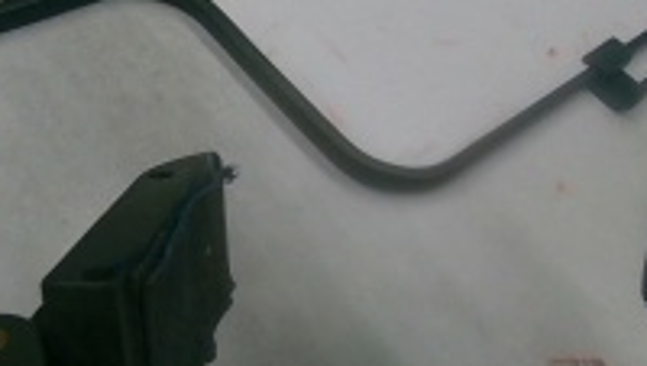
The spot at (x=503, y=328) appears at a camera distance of 13.8 cm.
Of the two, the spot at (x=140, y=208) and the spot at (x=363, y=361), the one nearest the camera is the spot at (x=140, y=208).
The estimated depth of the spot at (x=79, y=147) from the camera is 14.0 cm.
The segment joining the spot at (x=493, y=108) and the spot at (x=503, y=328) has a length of 5.5 cm.
